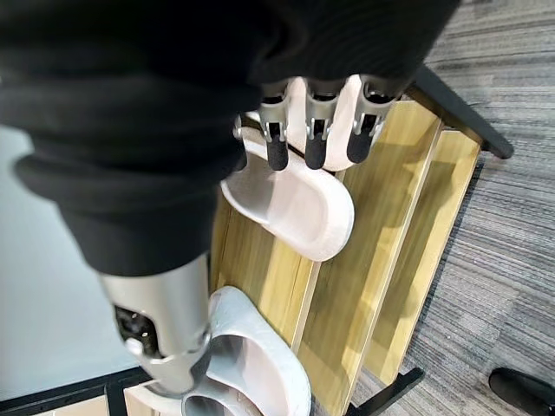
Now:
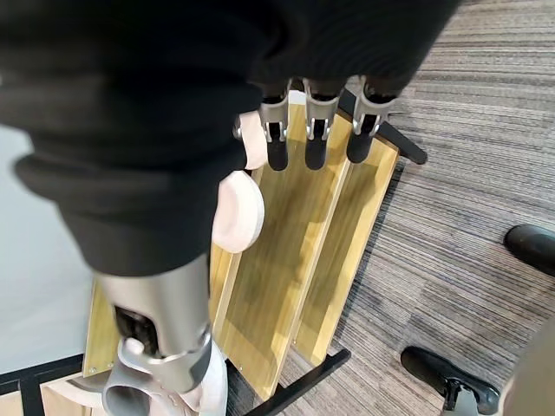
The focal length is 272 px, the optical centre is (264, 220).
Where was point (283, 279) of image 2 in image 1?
[353, 289]
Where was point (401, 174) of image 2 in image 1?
[481, 171]
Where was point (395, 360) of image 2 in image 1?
[480, 382]
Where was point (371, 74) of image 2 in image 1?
on the gripper
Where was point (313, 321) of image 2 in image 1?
[382, 336]
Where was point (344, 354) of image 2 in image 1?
[417, 373]
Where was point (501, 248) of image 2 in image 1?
out of view
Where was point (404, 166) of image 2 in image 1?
[484, 162]
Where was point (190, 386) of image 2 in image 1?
on the gripper
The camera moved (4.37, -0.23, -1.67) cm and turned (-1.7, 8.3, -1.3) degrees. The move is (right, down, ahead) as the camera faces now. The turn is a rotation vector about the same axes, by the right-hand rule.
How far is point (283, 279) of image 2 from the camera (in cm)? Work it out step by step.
Match in image 1: (353, 289)
Lens distortion: small
Without the rotation = (353, 289) rotated by (1.7, -8.3, 1.3) degrees = (309, 280)
Shift in x = 309 - 283 = 26 px
Pixels from centre = 309 - 264 = 45 px
Depth = (focal length · move right - pixels from centre · move ahead) / shift = (272 · 4.37 - 45 · (-1.67)) / 26 = (1188.64 - (-75.15)) / 26 = 1263.79 / 26 = 48.6 cm
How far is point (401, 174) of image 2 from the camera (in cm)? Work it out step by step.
Match in image 1: (481, 171)
Lens distortion: small
Without the rotation = (481, 171) rotated by (1.7, -8.3, 1.3) degrees = (425, 172)
Shift in x = 425 - 401 = 24 px
Pixels from centre = 425 - 264 = 161 px
Depth = (focal length · move right - pixels from centre · move ahead) / shift = (272 · 4.37 - 161 · (-1.67)) / 24 = (1188.64 - (-268.87)) / 24 = 1457.51 / 24 = 60.7 cm
